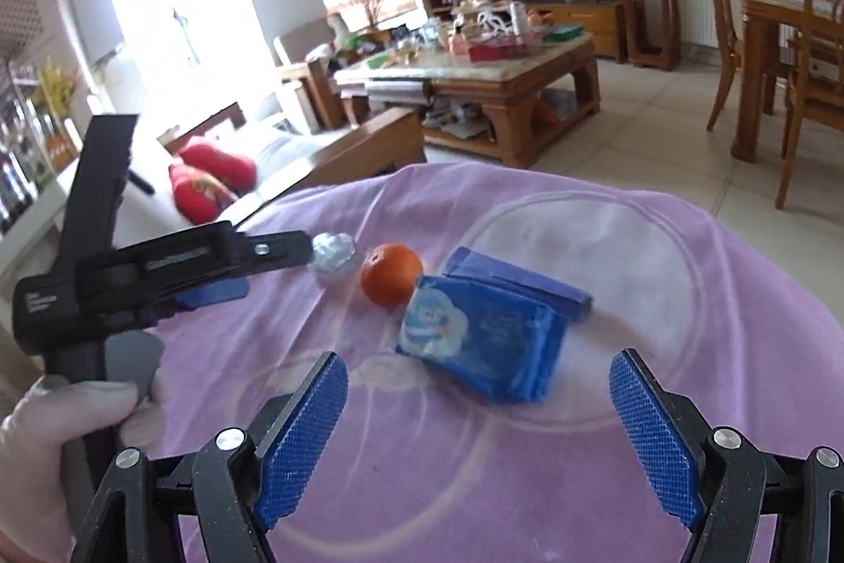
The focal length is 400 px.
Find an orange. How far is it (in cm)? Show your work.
Position in the image: (391, 273)
Opposite edges: (375, 303), (404, 245)
Size in pixels = √((404 - 375)² + (303 - 245)²) = 65 px
Physical size ≈ 3.8 cm
Distance from the camera = focal length · physical size / size in pixels = 400 · 3.8 / 65 = 23.4 cm
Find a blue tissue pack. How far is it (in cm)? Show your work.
Position in the image: (498, 339)
Opposite edges: (466, 383), (498, 287)
Size in pixels = √((498 - 466)² + (383 - 287)²) = 101 px
Physical size ≈ 4.8 cm
Distance from the camera = focal length · physical size / size in pixels = 400 · 4.8 / 101 = 19.0 cm
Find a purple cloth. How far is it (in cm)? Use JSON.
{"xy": [448, 513], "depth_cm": 14.1}
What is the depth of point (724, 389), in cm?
14.5
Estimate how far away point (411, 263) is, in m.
0.235
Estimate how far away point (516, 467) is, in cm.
15.1
